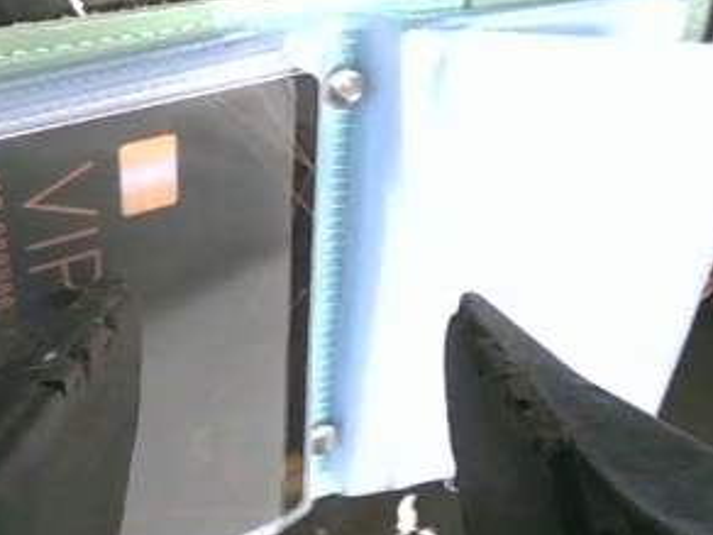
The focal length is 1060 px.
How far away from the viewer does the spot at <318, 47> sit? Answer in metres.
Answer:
roughly 0.153 metres
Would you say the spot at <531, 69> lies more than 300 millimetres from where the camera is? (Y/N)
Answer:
N
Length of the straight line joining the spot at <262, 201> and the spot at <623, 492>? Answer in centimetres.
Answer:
roughly 8.7 centimetres
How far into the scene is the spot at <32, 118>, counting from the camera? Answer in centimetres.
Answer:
roughly 12.9 centimetres
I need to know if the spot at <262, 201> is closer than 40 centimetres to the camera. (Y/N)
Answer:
Y
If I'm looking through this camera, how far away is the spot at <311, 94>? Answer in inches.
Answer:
roughly 6.0 inches
